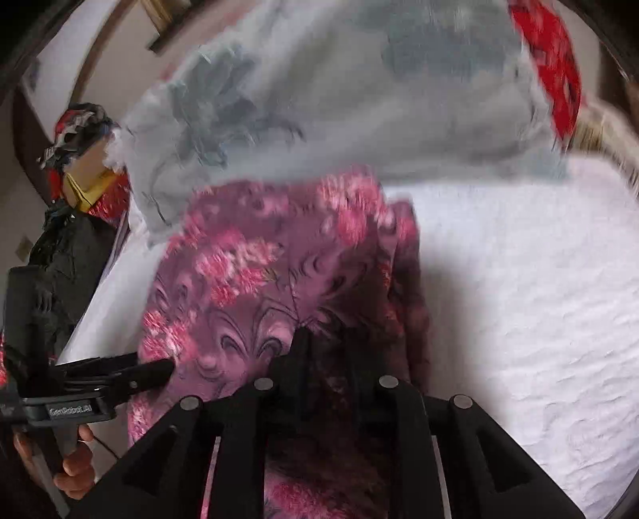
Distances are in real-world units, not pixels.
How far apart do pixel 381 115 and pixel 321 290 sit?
6.10 inches

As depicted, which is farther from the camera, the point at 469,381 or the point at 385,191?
the point at 385,191

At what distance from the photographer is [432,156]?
18.2 centimetres

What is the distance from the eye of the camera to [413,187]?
19.0 cm

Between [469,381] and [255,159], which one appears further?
[255,159]

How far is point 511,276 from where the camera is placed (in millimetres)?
112

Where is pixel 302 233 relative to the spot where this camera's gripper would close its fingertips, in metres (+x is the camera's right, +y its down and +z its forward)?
(-0.014, -0.060, 0.016)

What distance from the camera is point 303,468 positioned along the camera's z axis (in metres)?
0.071

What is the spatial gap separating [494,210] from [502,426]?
0.463ft

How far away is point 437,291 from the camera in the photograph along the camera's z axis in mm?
129

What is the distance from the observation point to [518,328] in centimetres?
9.5

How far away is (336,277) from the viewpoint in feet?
0.393

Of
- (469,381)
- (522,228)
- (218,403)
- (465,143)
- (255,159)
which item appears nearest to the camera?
(218,403)

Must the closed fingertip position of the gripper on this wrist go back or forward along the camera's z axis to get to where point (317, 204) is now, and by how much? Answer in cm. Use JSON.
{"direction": "forward", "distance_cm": 2.5}

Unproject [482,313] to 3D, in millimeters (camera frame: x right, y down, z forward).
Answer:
(84, 22, 110)

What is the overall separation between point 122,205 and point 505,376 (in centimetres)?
95.9

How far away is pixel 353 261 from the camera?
0.402 feet

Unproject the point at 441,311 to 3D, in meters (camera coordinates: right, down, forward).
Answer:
(0.063, 0.021, 0.121)

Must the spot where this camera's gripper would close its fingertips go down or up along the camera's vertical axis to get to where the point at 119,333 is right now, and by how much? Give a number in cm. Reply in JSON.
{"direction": "down", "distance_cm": 5.0}

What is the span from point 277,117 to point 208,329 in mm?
192

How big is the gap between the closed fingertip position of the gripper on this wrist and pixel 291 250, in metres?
0.054

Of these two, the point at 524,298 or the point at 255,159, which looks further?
the point at 255,159

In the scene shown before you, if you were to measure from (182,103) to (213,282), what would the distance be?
0.831ft

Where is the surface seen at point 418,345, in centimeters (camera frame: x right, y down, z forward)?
(4.6, 3.6, 11.0)

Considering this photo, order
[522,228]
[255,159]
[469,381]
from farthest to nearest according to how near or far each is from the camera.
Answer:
1. [255,159]
2. [522,228]
3. [469,381]

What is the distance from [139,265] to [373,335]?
438 mm

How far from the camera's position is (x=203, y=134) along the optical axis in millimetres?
230
